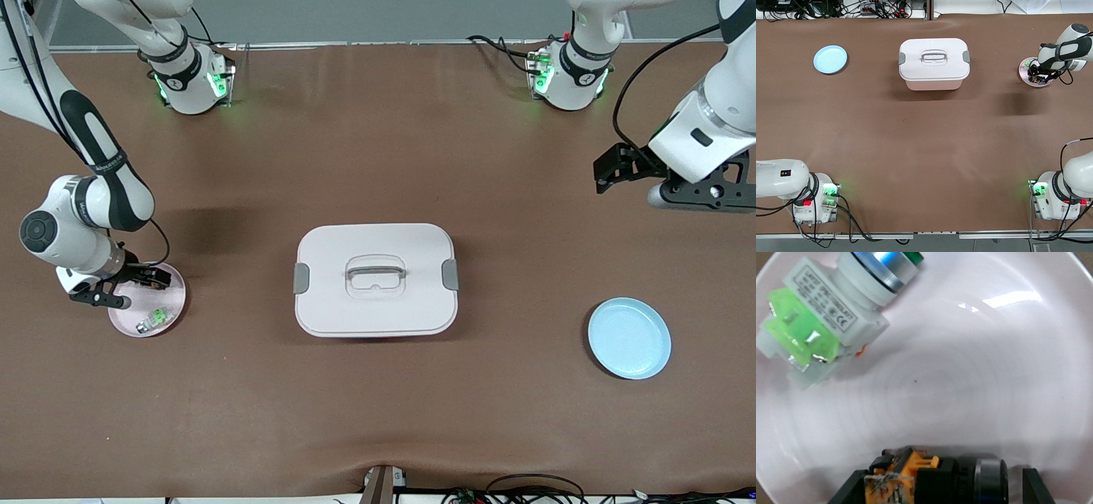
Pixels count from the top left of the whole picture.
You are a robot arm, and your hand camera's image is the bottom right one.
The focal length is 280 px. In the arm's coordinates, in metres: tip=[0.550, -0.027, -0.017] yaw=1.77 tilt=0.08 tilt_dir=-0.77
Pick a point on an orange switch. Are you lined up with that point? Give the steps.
Orange switch: pixel (937, 499)
Where the gripper would land: (945, 475)
Error right in the image ≈ 0.001 m
Error up in the image ≈ 0.009 m (measured in the arm's xy plane; from this camera angle, the point appears below the landing spot)
Image right, in the arm's axes = (cos(yaw), sin(yaw)) = (cos(1.77), sin(1.77)) = (-0.198, 0.980)
Image up, in the arm's axes = (-sin(yaw), cos(yaw)) = (-0.980, -0.198)
Move = error right × image right + error up × image up = 0.001 × (-0.198, 0.980) + 0.009 × (-0.980, -0.198) = (-0.009, -0.001) m
Goal = tip + move = (0.550, -0.027) + (-0.009, -0.001) = (0.541, -0.028) m
Distance to move = √((-0.009)² + (-0.001)²) = 0.009 m
Lined up (within 0.02 m)? 0.009 < 0.02, so yes
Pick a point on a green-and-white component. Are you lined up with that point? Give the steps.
Green-and-white component: pixel (833, 317)
Where the gripper would land: (945, 475)
Error right in the image ≈ -0.039 m
Error up in the image ≈ 0.091 m
Image right, in the arm's axes = (cos(yaw), sin(yaw)) = (cos(1.77), sin(1.77)) = (-0.198, 0.980)
Image up, in the arm's axes = (-sin(yaw), cos(yaw)) = (-0.980, -0.198)
Move = error right × image right + error up × image up = -0.039 × (-0.198, 0.980) + 0.091 × (-0.980, -0.198) = (-0.081, -0.056) m
Goal = tip + move = (0.550, -0.027) + (-0.081, -0.056) = (0.469, -0.083) m
Distance to move = √((-0.081)² + (-0.056)²) = 0.098 m
Lined up (within 0.02 m)? 0.098 ≥ 0.02, so no
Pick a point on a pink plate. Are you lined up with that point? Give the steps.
Pink plate: pixel (1070, 381)
Where the gripper would land: (945, 475)
Error right in the image ≈ 0.064 m
Error up in the image ≈ 0.060 m
Image right, in the arm's axes = (cos(yaw), sin(yaw)) = (cos(1.77), sin(1.77)) = (-0.198, 0.980)
Image up, in the arm's axes = (-sin(yaw), cos(yaw)) = (-0.980, -0.198)
Move = error right × image right + error up × image up = 0.064 × (-0.198, 0.980) + 0.060 × (-0.980, -0.198) = (-0.071, 0.051) m
Goal = tip + move = (0.550, -0.027) + (-0.071, 0.051) = (0.479, 0.024) m
Distance to move = √((-0.071)² + 0.051²) = 0.087 m
Lined up (within 0.02 m)? 0.087 ≥ 0.02, so no
